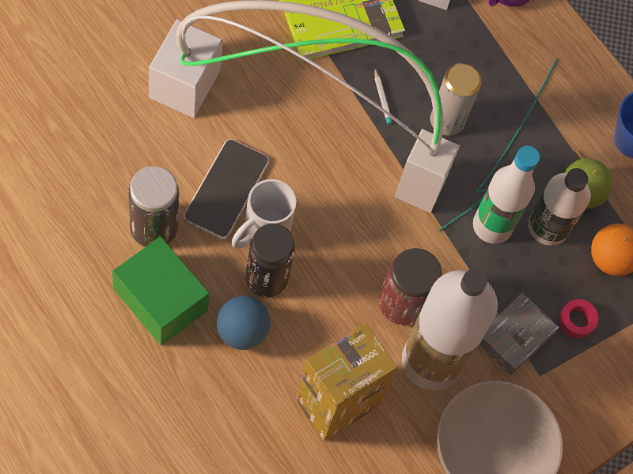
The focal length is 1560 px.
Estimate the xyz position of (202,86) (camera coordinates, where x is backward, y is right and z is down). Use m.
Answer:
(-2.245, -0.164, -0.217)

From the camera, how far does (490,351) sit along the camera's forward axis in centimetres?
217.7

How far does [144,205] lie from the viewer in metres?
2.073

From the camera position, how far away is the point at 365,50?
7.741 feet

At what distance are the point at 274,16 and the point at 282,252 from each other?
18.22 inches

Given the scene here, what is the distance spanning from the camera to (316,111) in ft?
7.582

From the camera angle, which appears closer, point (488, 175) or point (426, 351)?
point (426, 351)

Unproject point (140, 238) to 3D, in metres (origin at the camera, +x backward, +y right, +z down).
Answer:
(-2.174, -0.245, 0.002)

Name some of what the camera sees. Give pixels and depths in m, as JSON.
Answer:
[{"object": "jar", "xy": [270, 260], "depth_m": 2.067}, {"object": "bottle", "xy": [506, 197], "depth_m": 2.122}]

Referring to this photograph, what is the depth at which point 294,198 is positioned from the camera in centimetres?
214.4

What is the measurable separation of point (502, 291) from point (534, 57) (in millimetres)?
392

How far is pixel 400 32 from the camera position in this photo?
7.757 ft

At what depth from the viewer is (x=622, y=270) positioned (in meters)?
2.210

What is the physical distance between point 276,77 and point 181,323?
1.400ft

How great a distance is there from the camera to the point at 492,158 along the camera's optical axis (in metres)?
2.309

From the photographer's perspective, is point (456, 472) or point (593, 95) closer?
point (456, 472)

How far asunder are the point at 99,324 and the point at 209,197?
243 mm
